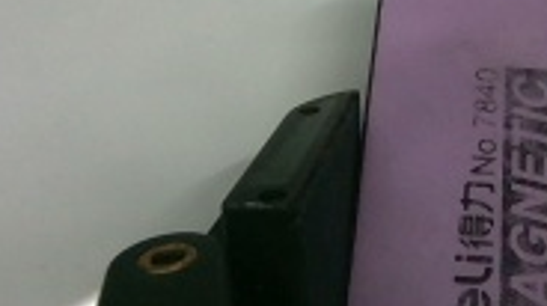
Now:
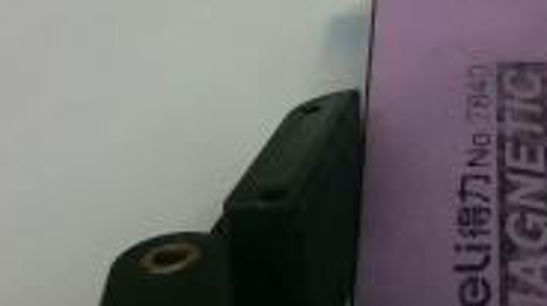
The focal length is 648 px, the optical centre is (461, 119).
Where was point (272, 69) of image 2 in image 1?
out of view
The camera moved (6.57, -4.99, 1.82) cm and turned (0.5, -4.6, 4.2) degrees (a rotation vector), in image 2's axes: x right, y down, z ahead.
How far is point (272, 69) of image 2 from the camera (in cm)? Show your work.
Same point in image 1: out of view, so can't triangulate
Estimated depth ≈ 14.3 cm
